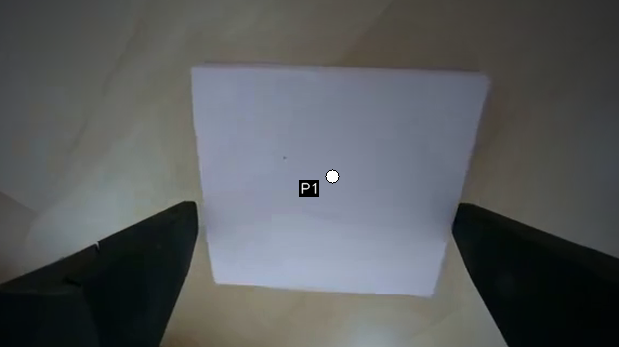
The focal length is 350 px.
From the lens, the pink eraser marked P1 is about 10.1 centimetres away.
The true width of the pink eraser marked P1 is 7.6 centimetres.
